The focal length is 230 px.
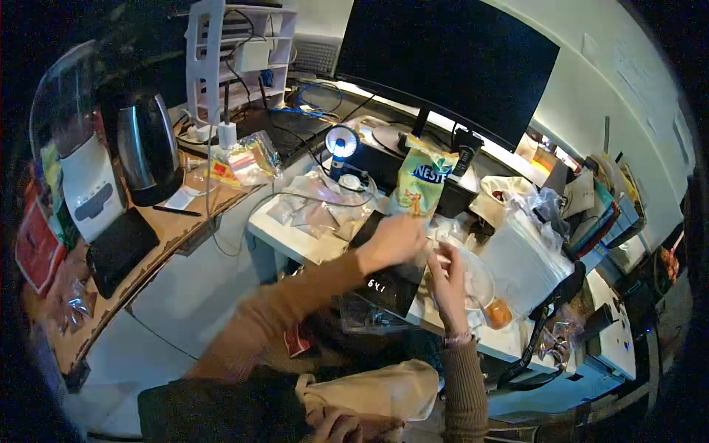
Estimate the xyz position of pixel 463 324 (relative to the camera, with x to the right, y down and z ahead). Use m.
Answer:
(0.152, 0.141, 0.273)

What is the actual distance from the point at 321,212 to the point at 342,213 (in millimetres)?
50

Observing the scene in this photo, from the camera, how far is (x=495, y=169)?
0.729 metres

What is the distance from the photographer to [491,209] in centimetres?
52.4

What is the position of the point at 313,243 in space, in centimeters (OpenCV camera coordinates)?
(-8.8, 3.8, 46.3)

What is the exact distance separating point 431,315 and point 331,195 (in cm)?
34.5

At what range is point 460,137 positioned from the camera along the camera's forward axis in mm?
510

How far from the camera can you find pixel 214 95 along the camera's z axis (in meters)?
0.449

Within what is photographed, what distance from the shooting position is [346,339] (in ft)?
2.252

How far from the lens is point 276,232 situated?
1.469 ft

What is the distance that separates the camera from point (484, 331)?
0.387m

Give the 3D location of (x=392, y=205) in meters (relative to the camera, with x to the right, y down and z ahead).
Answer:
(0.084, -0.046, 0.535)

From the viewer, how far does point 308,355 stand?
0.808 metres

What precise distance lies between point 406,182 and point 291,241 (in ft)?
0.942

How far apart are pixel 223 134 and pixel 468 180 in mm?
648

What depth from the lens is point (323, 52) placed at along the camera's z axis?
0.781m
